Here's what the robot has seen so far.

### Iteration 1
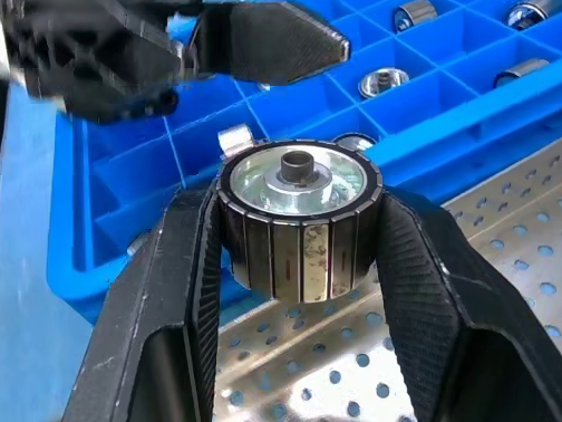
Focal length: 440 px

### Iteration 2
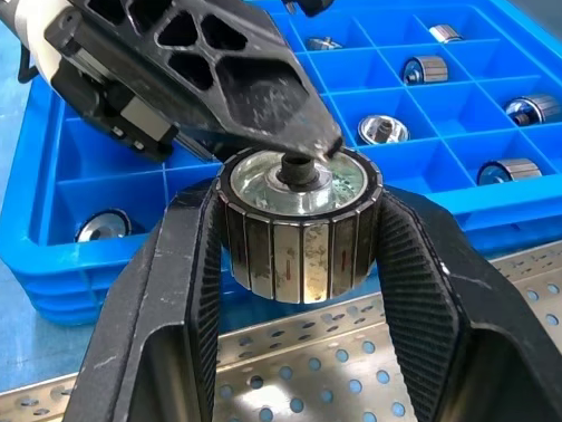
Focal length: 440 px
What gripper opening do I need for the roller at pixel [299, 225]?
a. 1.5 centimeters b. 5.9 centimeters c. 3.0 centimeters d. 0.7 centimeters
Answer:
c.
